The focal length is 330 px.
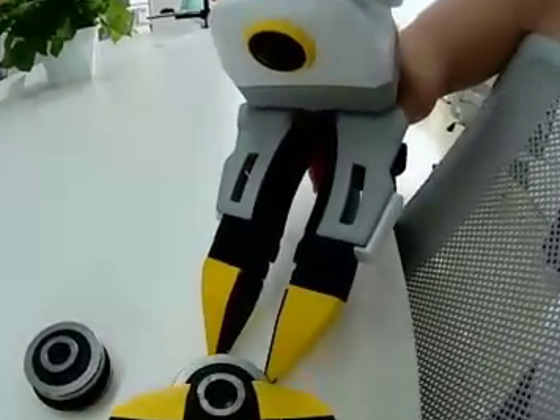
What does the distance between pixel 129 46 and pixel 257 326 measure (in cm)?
125.7

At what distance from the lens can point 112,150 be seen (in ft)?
1.06

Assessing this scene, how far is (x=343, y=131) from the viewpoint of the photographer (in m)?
0.14

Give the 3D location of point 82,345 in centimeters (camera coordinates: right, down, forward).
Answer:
(-8.8, 6.1, 12.2)

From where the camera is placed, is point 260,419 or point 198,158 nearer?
point 260,419

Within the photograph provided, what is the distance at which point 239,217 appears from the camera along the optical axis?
0.499 feet

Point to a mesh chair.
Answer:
(556, 326)

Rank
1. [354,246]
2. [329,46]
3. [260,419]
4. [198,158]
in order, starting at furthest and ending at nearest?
1. [198,158]
2. [354,246]
3. [329,46]
4. [260,419]

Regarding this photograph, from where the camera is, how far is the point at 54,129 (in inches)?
15.08

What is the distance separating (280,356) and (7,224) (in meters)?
0.25

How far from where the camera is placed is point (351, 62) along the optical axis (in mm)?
108

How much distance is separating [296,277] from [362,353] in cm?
6.4

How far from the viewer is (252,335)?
0.16 metres

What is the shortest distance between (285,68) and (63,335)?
15.3 cm

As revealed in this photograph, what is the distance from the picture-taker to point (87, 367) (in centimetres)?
11.5

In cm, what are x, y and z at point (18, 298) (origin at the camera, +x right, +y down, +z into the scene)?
(-16.3, 5.3, 15.7)

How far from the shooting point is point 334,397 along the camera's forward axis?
136mm
